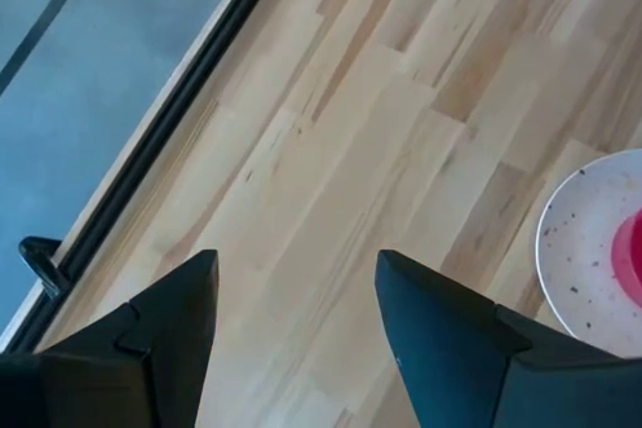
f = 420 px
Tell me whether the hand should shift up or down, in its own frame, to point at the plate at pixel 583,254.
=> Go down.
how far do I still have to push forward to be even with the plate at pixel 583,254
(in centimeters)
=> 24.1 cm.
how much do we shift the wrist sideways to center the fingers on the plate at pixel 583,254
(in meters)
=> 0.275 m to the right, more or less.
